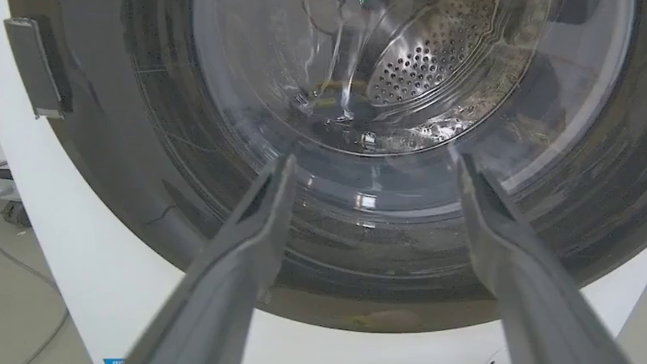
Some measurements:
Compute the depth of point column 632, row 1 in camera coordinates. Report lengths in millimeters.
246

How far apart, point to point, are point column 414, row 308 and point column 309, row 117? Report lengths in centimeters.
19.4

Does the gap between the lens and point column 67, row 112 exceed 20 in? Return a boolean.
False

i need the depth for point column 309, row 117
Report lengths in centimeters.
34.9

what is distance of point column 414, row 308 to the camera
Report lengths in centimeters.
36.6

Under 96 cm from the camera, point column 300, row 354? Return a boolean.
True

